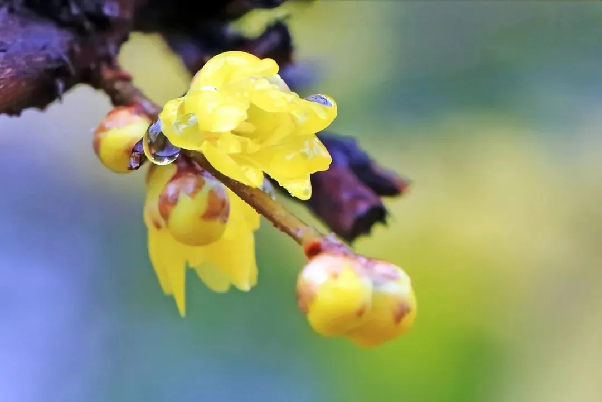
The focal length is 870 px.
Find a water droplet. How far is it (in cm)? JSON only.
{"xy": [159, 146], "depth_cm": 10.0}
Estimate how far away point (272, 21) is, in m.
0.151
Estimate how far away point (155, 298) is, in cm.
14.8
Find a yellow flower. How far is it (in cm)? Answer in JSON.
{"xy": [250, 123], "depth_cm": 9.8}
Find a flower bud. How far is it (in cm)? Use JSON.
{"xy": [386, 306], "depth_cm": 10.1}
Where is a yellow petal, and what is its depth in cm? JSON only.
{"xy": [174, 268], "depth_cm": 11.7}
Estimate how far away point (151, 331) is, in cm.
14.7
